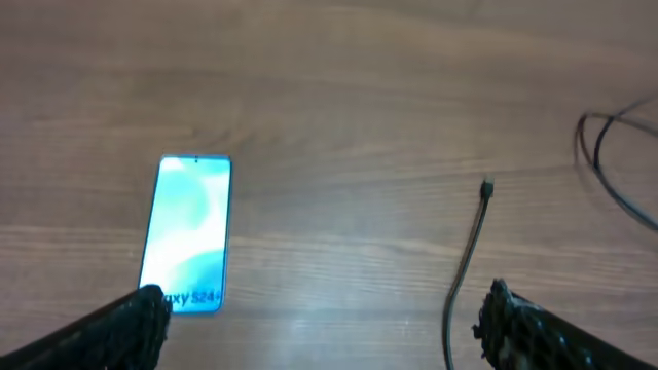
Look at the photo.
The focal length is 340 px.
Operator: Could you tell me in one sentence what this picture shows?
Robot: A phone with a bright screen and dark cables lie on a brown wood-grain surface, with two black gripper fingers reaching in from the bottom.
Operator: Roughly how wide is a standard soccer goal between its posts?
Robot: A standard soccer goal is about 7.32 metres wide between its posts.
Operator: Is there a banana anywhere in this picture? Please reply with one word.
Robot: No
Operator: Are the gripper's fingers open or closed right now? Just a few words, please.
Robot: Open, fingers spread apart
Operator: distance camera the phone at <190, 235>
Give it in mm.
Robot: 326 mm
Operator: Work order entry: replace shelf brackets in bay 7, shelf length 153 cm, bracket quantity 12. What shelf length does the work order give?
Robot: The work order gives a shelf length of 153 cm.
